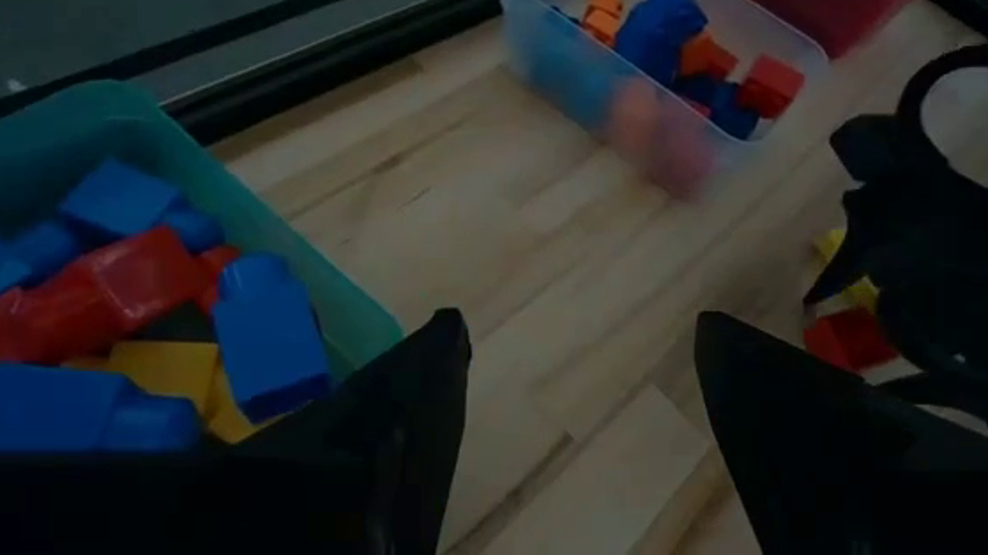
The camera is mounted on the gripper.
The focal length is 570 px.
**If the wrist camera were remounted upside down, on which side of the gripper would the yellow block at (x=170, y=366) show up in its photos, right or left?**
right

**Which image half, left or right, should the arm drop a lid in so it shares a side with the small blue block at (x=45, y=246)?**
left

